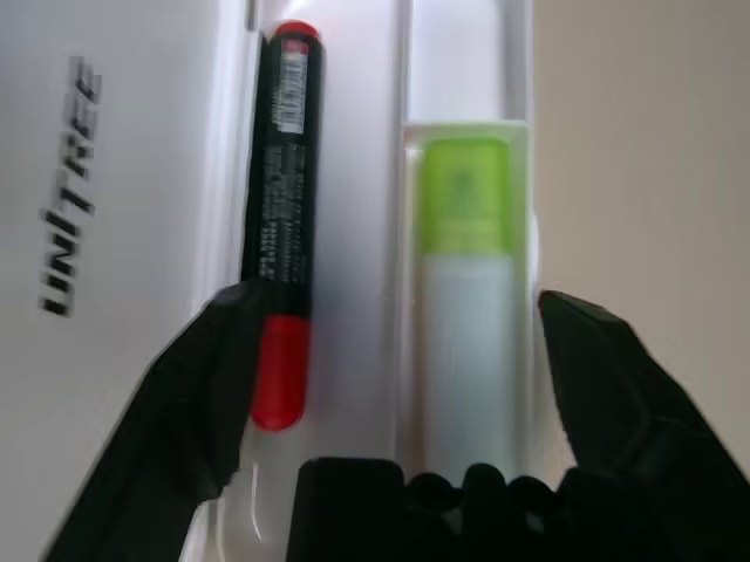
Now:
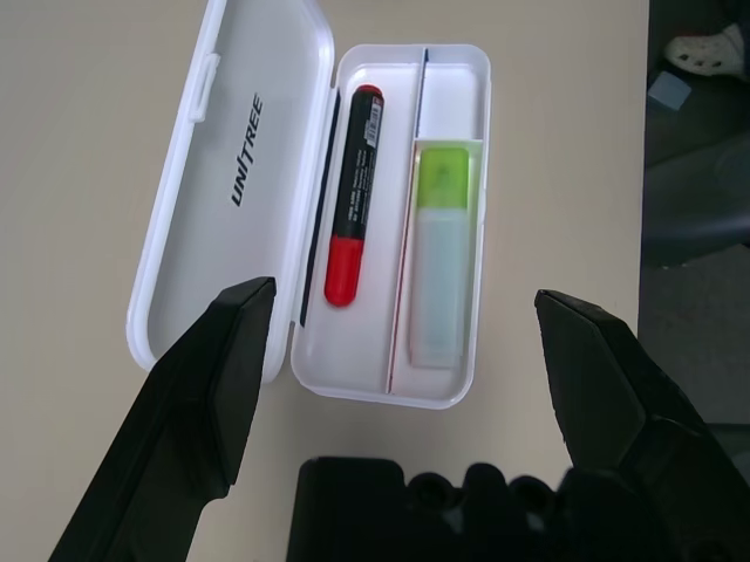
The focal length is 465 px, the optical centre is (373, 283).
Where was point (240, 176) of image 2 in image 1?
[60, 250]
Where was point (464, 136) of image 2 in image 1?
[489, 112]
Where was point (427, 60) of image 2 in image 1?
out of view
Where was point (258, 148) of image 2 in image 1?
[104, 173]
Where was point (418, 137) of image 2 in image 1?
[411, 118]
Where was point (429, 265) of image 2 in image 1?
[449, 352]
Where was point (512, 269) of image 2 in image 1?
hidden
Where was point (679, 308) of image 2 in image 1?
hidden
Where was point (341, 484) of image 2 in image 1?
on the gripper
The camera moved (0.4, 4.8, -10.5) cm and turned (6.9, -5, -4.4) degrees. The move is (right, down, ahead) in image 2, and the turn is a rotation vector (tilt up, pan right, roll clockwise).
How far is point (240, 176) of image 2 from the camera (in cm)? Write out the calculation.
In image 1: (60, 250)
Lens distortion: small
With the camera's turn undone = (60, 250) rotated by (-6.9, 5, 4.4) degrees = (118, 285)
Parallax in x = 118 - 240 = -122 px
Pixels from centre = 118 - 373 = -255 px
Depth = (focal length * move right - pixels from centre * move ahead) / parallax = (465 * 0.4 - (-255) * (-10.5)) / (-122) = (186 - 2677.5) / (-122) = -2491.5 / (-122) = 20.4 cm
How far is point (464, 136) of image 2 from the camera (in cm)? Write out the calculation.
In image 1: (489, 112)
Lens distortion: small
With the camera's turn undone = (489, 112) rotated by (-6.9, 5, 4.4) degrees = (539, 180)
Parallax in x = 539 - 464 = 75 px
Pixels from centre = 539 - 373 = 166 px
Depth = (focal length * move right - pixels from centre * move ahead) / parallax = (465 * 0.4 - 166 * (-10.5)) / 75 = (186 - (-1743)) / 75 = 1929 / 75 = 25.7 cm
